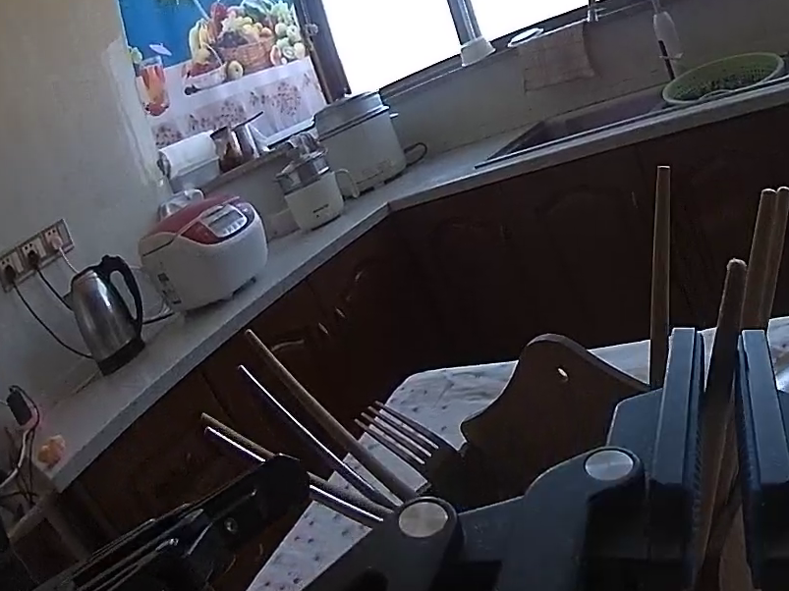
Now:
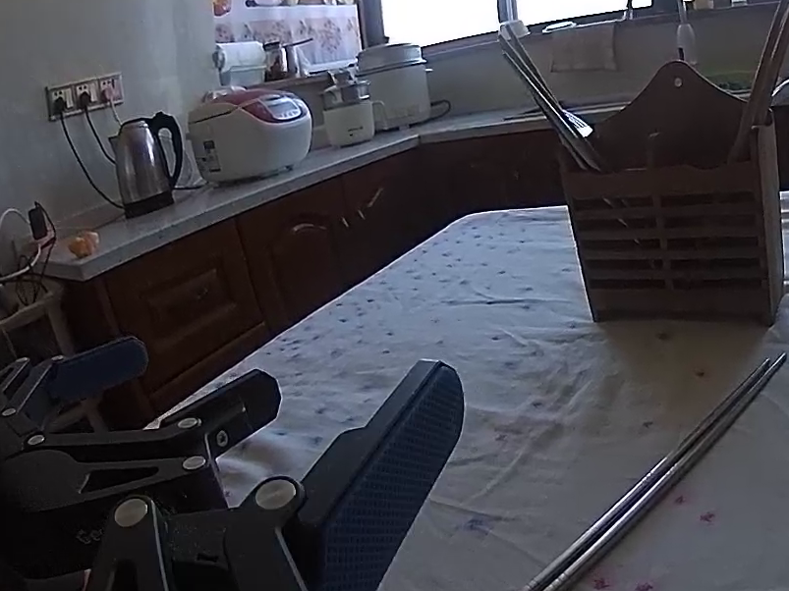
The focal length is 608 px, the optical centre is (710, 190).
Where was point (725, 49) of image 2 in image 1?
[713, 33]
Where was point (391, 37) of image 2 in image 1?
[351, 83]
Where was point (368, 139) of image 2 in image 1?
[338, 215]
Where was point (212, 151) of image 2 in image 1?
[168, 284]
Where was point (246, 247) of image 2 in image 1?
[218, 396]
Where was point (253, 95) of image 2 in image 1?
[197, 210]
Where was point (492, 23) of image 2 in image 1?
[453, 45]
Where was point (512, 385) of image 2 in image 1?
out of view
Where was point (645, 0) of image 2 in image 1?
out of view
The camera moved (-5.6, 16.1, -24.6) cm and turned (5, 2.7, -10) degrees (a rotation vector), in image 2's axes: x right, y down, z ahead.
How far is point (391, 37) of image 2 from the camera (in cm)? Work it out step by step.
In image 1: (351, 83)
Lens distortion: too large to triangulate
Depth ≈ 233.0 cm
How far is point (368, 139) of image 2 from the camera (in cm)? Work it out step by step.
In image 1: (338, 215)
Lens distortion: too large to triangulate
Depth ≈ 164.3 cm
